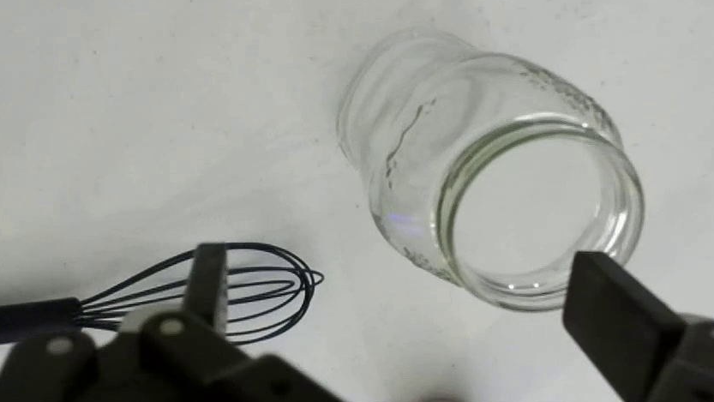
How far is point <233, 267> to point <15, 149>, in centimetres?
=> 14.0
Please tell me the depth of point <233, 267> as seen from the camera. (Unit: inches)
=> 14.6
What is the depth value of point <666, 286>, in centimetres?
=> 41.3
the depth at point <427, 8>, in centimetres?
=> 33.5
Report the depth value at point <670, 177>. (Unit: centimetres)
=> 38.8
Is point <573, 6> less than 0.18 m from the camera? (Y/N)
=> N
